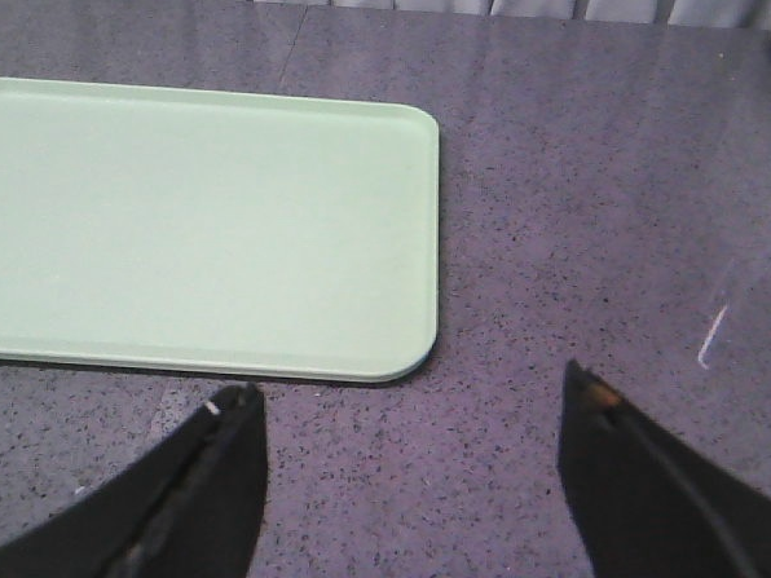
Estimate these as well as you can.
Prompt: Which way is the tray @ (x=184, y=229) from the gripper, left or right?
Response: Left.

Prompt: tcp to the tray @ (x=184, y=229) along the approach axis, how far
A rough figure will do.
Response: 11 in.

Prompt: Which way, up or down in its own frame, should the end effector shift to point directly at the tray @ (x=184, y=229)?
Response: Down.

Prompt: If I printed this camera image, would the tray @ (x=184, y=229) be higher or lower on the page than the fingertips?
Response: Higher.

